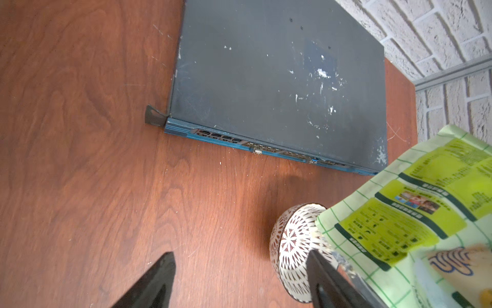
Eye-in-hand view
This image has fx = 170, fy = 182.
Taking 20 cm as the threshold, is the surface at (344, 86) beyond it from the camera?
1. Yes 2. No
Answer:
1
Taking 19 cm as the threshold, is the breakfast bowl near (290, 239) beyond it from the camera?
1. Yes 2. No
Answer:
1
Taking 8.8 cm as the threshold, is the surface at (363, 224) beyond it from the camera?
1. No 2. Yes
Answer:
2
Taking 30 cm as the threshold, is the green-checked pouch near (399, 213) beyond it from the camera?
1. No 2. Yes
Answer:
1
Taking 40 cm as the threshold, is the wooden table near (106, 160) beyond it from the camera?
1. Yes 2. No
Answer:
2
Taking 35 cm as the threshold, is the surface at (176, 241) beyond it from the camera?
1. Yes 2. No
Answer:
2
